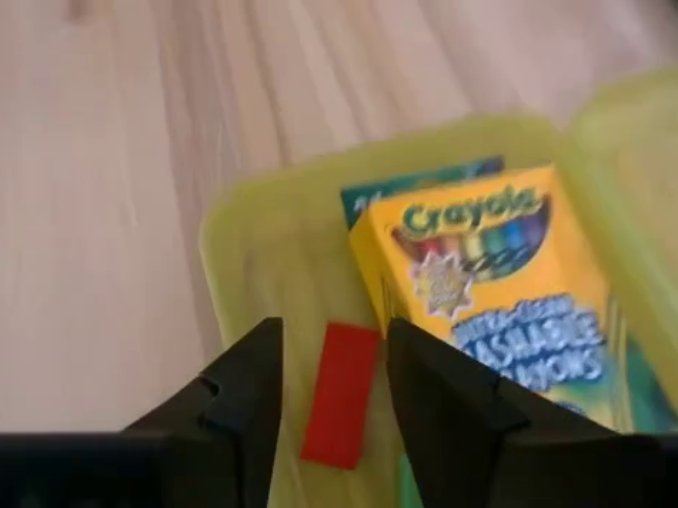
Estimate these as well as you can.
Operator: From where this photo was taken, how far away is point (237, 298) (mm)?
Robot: 180
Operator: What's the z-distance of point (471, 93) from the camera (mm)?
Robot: 229
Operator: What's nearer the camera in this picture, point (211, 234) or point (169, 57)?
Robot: point (211, 234)
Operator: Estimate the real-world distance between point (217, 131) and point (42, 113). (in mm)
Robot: 84
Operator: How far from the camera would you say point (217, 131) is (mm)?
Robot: 208
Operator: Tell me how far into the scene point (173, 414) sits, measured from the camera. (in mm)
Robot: 60
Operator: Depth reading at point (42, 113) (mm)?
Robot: 204
